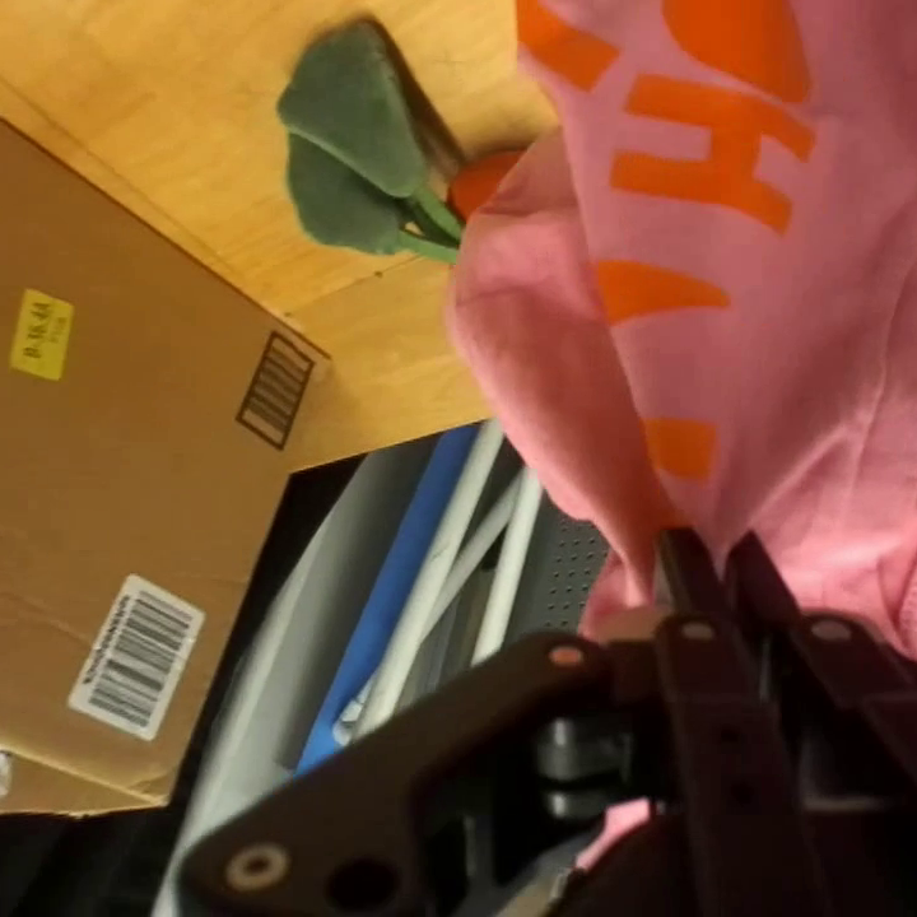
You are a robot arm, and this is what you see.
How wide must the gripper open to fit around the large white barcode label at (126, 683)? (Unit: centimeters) roughly 4.9 centimeters
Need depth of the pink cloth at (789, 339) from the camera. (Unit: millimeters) roughly 173 millimeters
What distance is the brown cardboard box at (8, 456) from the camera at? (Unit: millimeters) roughly 474 millimeters
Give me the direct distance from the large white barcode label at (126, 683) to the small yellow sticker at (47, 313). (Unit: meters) roughly 0.206 meters
